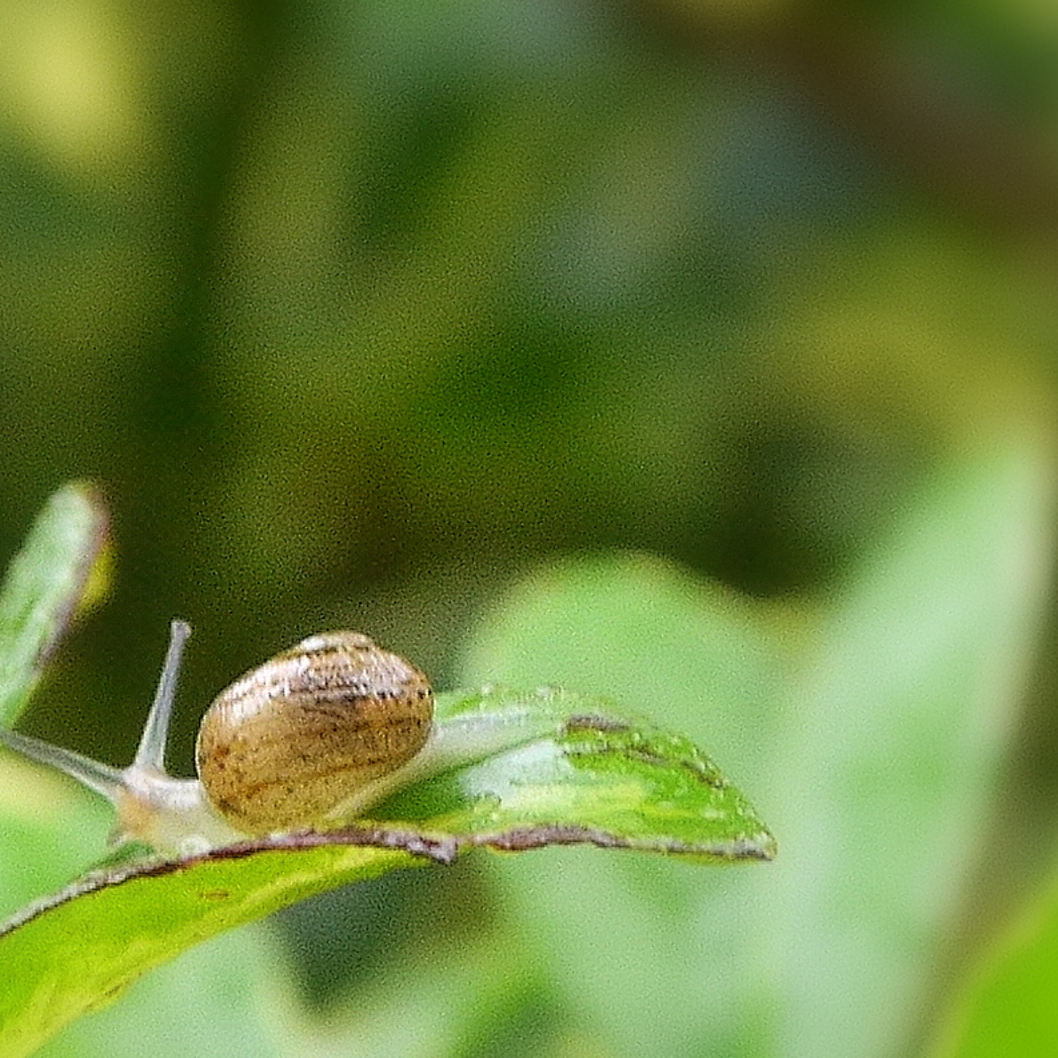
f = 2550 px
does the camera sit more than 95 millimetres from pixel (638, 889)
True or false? True.
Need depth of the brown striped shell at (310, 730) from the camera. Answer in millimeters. Roughly 131 millimetres.
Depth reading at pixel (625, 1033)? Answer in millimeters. Roughly 134 millimetres.
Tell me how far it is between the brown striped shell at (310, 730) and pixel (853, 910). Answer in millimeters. Roughly 34 millimetres.
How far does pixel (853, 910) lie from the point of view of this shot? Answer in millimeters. Roughly 142 millimetres.
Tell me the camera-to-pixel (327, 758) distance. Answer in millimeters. Roughly 129 millimetres.
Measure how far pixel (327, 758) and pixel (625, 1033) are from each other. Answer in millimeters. Roughly 22 millimetres.
